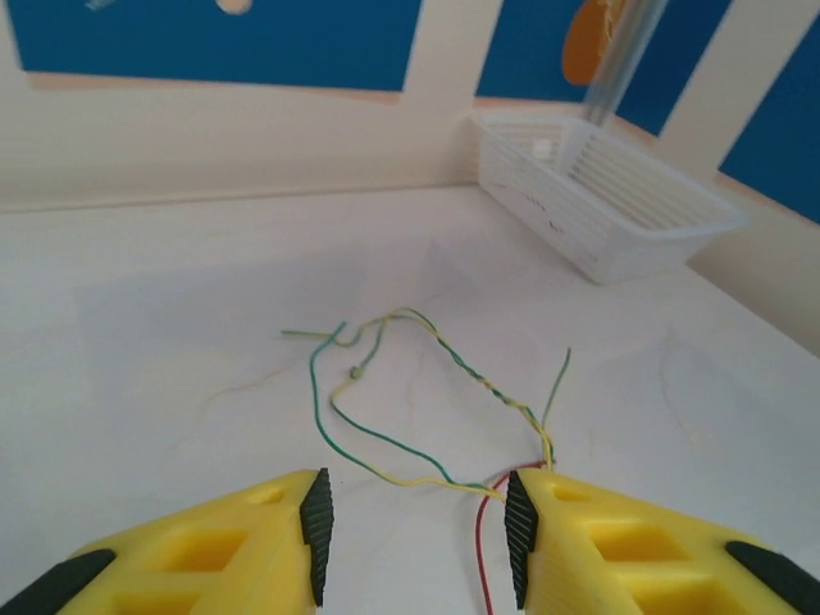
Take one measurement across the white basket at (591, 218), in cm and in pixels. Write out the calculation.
Real span ≈ 33.4 cm
Edge pixels: (481, 136), (689, 257)
Span in pixels = √((689 − 481)² + (257 − 136)²) = 241 px
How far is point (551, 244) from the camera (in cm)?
68.9
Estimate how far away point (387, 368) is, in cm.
44.8
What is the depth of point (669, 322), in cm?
61.8
